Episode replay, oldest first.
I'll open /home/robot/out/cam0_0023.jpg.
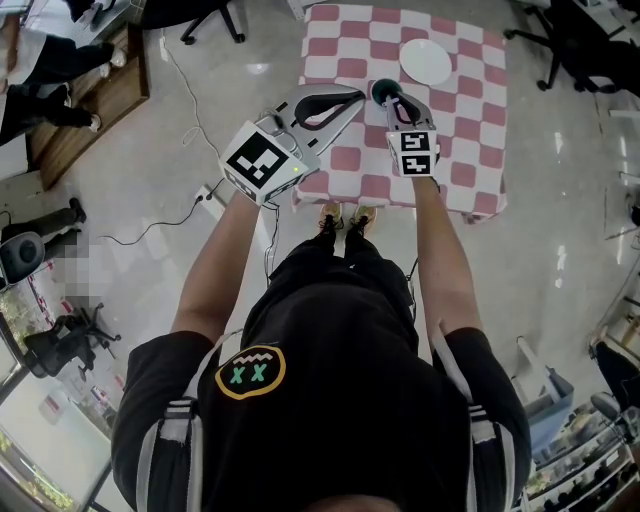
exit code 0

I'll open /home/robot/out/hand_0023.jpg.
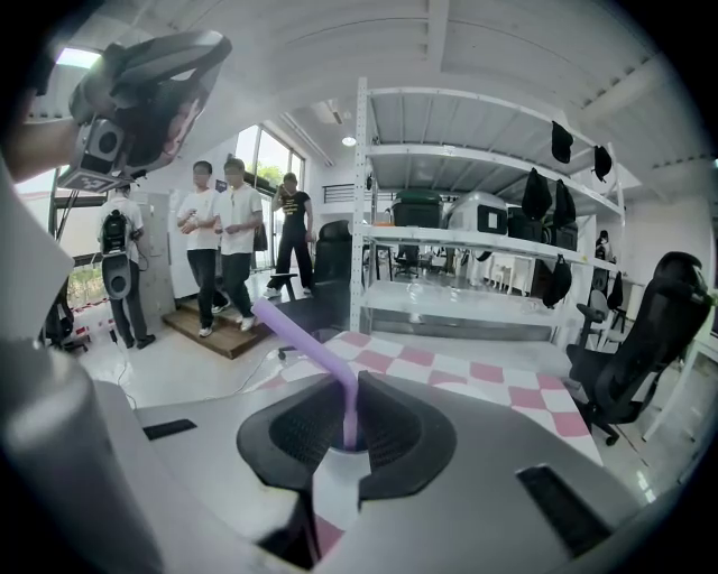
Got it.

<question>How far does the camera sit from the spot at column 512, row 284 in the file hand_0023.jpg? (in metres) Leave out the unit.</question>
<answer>2.63</answer>
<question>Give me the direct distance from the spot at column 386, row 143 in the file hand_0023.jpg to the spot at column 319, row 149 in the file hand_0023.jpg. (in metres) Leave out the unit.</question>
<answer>4.83</answer>
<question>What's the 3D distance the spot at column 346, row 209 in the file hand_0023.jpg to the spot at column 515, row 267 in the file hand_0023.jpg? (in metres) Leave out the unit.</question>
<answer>5.13</answer>
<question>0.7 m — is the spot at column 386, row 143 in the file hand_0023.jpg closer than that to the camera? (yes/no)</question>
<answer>No.</answer>
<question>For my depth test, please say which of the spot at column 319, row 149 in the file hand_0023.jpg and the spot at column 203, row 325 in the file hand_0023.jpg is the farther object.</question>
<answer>spot at column 319, row 149 in the file hand_0023.jpg</answer>
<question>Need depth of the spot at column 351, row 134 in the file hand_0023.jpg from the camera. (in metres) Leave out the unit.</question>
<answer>4.17</answer>
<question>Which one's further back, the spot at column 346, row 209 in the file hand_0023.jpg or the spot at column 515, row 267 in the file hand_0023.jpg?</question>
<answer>spot at column 346, row 209 in the file hand_0023.jpg</answer>
